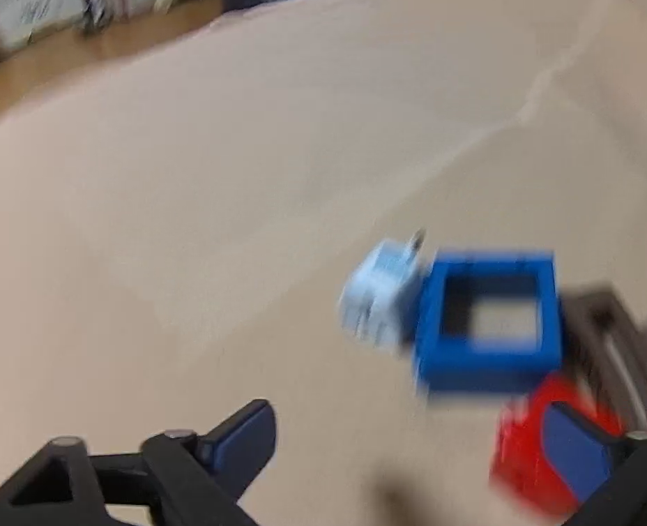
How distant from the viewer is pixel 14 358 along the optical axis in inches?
11.03

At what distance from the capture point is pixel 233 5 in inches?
45.85

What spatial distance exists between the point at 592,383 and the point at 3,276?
387 mm

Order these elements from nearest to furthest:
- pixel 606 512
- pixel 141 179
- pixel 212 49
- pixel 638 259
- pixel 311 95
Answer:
pixel 606 512
pixel 638 259
pixel 141 179
pixel 311 95
pixel 212 49

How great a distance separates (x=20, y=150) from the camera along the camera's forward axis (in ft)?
1.618

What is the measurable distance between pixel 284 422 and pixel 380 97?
0.987 feet

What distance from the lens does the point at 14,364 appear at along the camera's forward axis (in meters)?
0.277

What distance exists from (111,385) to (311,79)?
0.345m

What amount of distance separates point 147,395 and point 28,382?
3.51 inches

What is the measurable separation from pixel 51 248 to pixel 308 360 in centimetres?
23.1

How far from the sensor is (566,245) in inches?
10.63

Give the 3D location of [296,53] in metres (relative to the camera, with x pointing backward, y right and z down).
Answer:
(-0.555, -0.036, -0.235)

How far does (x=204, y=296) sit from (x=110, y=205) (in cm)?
14.8

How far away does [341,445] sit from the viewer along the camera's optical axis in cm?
21.0

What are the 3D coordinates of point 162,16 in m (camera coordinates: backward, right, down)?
(-2.126, -0.775, -1.117)

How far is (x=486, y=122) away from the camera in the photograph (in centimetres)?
37.0

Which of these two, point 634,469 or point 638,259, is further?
point 638,259

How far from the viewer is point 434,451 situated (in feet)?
0.660

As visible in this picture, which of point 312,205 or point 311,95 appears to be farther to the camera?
point 311,95

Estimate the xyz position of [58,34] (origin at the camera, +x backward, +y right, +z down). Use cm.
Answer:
(-223.0, -139.6, -114.8)

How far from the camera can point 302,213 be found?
325 millimetres

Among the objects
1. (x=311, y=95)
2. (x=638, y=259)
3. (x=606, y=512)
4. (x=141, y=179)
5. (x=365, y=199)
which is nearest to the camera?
(x=606, y=512)

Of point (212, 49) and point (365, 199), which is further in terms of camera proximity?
point (212, 49)
